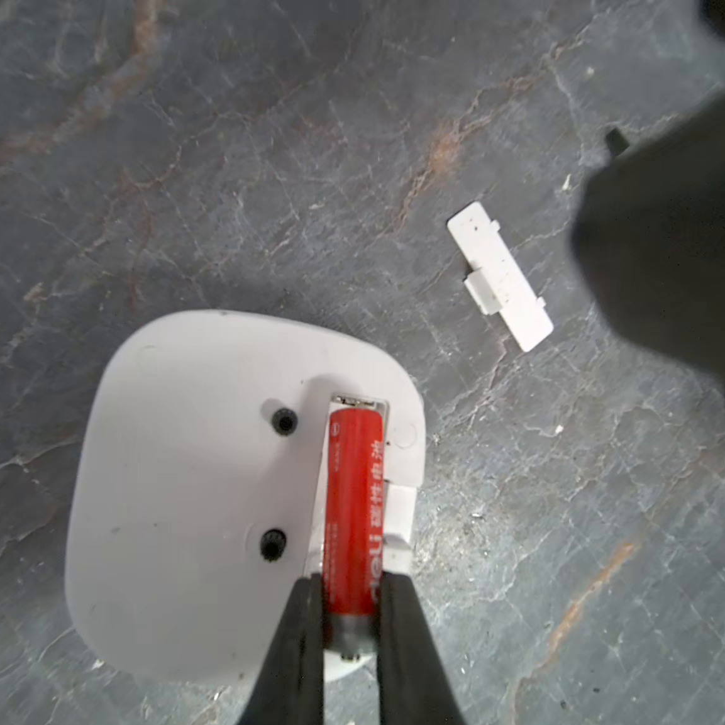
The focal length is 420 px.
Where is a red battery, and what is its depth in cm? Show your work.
Location: (353, 548)
Edges: (325, 531), (382, 533)
Span in pixels = sqrt((382 - 325)**2 + (533 - 531)**2) = 57 px
True span ~ 1.1 cm
Distance from the camera = focal length * true span / span in pixels = 420 * 1.1 / 57 = 8.1 cm
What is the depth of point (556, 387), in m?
0.171
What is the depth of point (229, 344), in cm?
10.8
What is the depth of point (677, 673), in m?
0.178
